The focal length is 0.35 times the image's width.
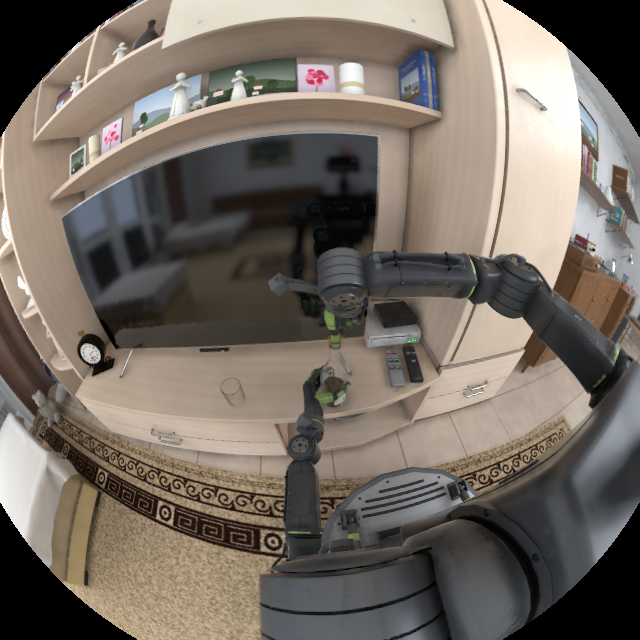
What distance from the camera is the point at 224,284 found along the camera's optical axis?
604mm

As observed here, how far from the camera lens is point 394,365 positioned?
0.722 meters

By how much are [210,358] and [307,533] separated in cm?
69.9

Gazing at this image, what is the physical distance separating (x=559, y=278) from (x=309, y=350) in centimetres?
142.7

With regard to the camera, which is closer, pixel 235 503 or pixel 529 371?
pixel 235 503

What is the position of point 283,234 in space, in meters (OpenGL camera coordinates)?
(-0.094, 0.220, -0.538)

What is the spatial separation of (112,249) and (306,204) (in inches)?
25.43

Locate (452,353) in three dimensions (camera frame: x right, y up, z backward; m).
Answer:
(0.450, -0.114, -0.656)

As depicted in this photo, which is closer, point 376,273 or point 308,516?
point 376,273

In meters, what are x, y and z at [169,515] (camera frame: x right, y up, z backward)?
(-0.611, -0.794, -0.495)

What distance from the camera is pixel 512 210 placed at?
1.200 ft

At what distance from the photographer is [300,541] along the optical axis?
0.242 metres

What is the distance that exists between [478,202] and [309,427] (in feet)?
2.253

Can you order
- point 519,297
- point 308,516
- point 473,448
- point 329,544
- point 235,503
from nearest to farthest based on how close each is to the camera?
point 329,544 → point 519,297 → point 308,516 → point 235,503 → point 473,448

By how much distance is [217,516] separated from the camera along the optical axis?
54.6 cm

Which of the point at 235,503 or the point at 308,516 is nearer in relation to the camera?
the point at 308,516

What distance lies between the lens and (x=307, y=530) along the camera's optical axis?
26.4 cm

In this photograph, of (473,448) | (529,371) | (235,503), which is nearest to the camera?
(235,503)

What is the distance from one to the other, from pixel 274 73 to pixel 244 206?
1.726ft

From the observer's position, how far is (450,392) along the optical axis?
78.5 cm

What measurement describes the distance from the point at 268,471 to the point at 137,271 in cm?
88.2

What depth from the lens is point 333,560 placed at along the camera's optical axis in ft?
0.190

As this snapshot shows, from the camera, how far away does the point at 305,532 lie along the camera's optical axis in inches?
10.22
